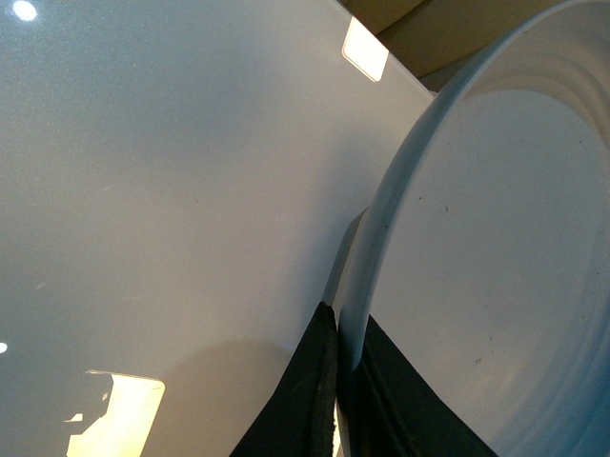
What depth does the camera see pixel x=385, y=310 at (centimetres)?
11.9 centimetres
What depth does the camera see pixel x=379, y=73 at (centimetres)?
51.4 centimetres
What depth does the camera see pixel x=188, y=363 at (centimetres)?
36.3 centimetres
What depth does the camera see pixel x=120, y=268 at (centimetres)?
33.3 centimetres
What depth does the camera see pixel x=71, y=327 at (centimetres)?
31.0 centimetres
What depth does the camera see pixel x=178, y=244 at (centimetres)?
36.2 centimetres
